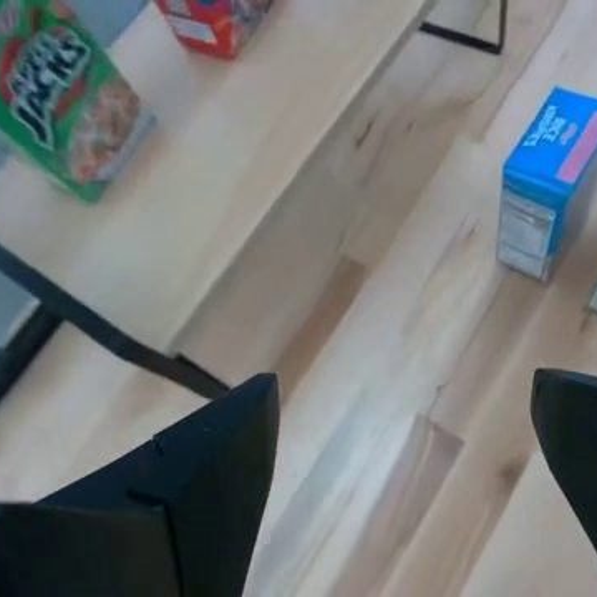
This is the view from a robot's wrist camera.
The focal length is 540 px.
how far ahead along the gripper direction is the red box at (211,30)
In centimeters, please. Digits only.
27.7
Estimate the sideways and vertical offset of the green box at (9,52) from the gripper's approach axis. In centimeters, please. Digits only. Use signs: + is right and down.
[-17.6, -8.2]
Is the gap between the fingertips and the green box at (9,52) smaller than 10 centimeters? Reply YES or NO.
NO.
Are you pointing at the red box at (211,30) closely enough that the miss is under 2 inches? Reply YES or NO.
NO.
